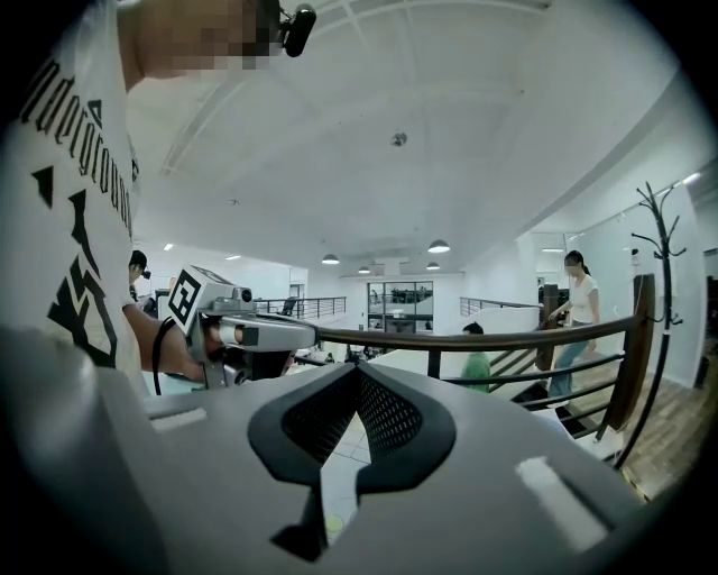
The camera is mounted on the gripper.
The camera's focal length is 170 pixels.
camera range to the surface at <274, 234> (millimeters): 4244
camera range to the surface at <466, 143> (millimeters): 2046
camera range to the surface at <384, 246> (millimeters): 6062
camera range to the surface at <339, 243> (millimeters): 5673
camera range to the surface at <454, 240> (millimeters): 5253
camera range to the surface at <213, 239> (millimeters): 3110
